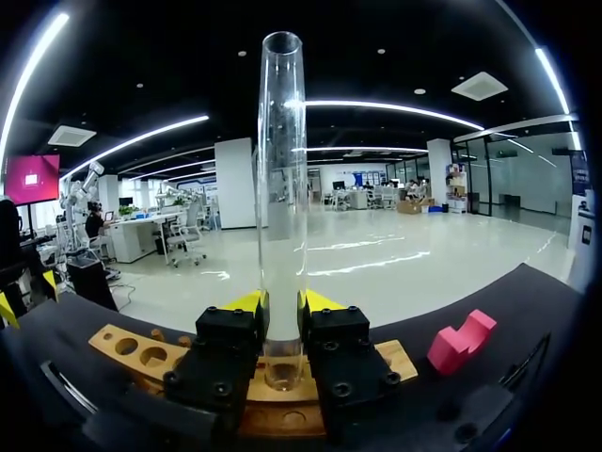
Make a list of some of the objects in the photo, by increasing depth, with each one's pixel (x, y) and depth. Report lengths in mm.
white desk: [133, 240], 2698 mm
white office chair: [187, 236], 2746 mm
green potted plant: [124, 212], 3064 mm
white office chair: [203, 215], 4950 mm
cardboard box: [410, 207], 5106 mm
white office chair: [378, 189], 5437 mm
white desk: [357, 199], 5475 mm
white office chair: [388, 199], 5477 mm
white office chair: [340, 202], 5497 mm
white office chair: [372, 203], 5554 mm

